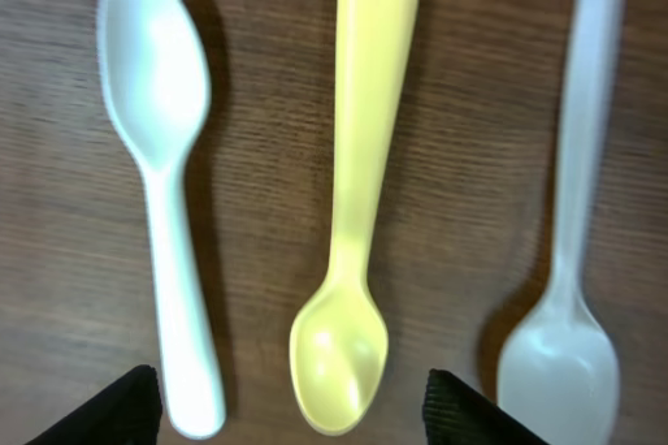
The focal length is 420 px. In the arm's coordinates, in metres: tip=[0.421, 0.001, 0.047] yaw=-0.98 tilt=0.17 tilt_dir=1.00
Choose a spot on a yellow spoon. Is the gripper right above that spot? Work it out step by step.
Yellow spoon: pixel (339, 332)
Going straight down, the gripper lands at: (302, 289)
Error right in the image ≈ 0.013 m
Error up in the image ≈ -0.010 m
Image right, in the arm's axes = (cos(yaw), sin(yaw)) = (cos(-0.98), sin(-0.98)) = (0.557, -0.830)
Image up, in the arm's axes = (-sin(yaw), cos(yaw)) = (0.830, 0.557)
Move = error right * image right + error up * image up = 0.013 * (0.557, -0.830) + (-0.010) * (0.830, 0.557) = (-0.001, -0.016) m
Goal = tip + move = (0.421, 0.001) + (-0.001, -0.016) = (0.420, -0.015) m
Length of the move = sqrt((-0.001)^2 + (-0.016)^2) = 0.016 m
Lined up (within 0.02 m)? 0.016 < 0.02, so yes
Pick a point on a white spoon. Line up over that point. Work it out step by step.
White spoon: pixel (152, 56)
Going straight down, the gripper lands at: (302, 289)
Error right in the image ≈ -0.047 m
Error up in the image ≈ 0.076 m
Image right, in the arm's axes = (cos(yaw), sin(yaw)) = (cos(-0.98), sin(-0.98)) = (0.557, -0.830)
Image up, in the arm's axes = (-sin(yaw), cos(yaw)) = (0.830, 0.557)
Move = error right * image right + error up * image up = -0.047 * (0.557, -0.830) + 0.076 * (0.830, 0.557) = (0.037, 0.081) m
Goal = tip + move = (0.421, 0.001) + (0.037, 0.081) = (0.458, 0.082) m
Length of the move = sqrt(0.037^2 + 0.081^2) = 0.089 m
Lined up before the move (within 0.02 m)? 0.089 >= 0.02, so no
